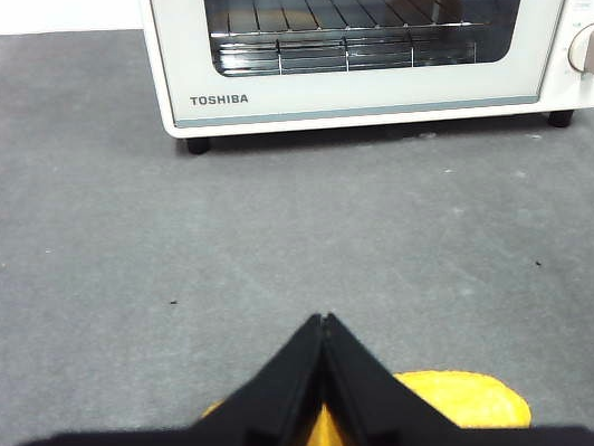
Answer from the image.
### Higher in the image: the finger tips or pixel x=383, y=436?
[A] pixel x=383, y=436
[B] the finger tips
B

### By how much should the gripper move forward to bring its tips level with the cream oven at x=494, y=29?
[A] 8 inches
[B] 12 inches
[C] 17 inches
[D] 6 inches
B

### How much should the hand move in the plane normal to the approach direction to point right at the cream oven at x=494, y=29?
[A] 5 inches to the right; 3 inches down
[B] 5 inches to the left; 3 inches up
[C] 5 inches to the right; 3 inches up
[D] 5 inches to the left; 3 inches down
C

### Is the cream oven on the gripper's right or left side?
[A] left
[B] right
B

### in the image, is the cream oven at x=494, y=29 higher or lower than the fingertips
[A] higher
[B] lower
A

